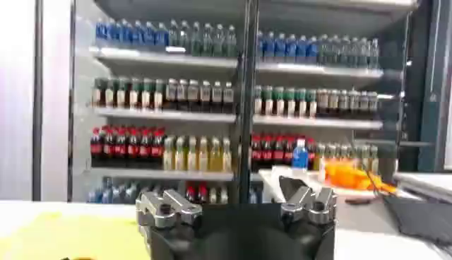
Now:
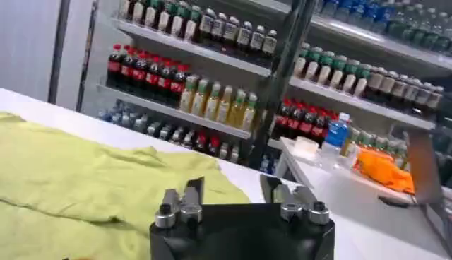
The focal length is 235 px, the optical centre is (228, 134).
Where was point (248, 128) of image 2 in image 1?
[229, 169]
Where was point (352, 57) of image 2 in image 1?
[299, 87]
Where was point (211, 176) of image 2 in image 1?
hidden
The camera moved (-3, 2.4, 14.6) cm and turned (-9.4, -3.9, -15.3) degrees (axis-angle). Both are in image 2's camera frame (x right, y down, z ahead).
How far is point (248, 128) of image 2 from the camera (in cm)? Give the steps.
Match in image 1: (229, 169)
Lens distortion: small
With the camera's turn undone = (229, 169) rotated by (9.4, 3.9, 15.3) degrees = (241, 132)
Parallax in x = 241 − 248 = -7 px, too small to triangulate
Estimated depth ≈ 130.3 cm
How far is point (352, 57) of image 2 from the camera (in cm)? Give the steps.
Match in image 1: (299, 87)
Lens distortion: small
With the camera's turn undone = (299, 87) rotated by (9.4, 3.9, 15.3) degrees = (336, 68)
Parallax in x = 336 − 352 = -16 px
Pixels from centre = 336 − 228 = 108 px
Depth = (focal length × move right − pixels from centre × move ahead) / parallax = (235 × (-3) − 108 × 14.6) / (-16) = (-705 − 1576.8) / (-16) = -2281.8 / (-16) = 142.6 cm
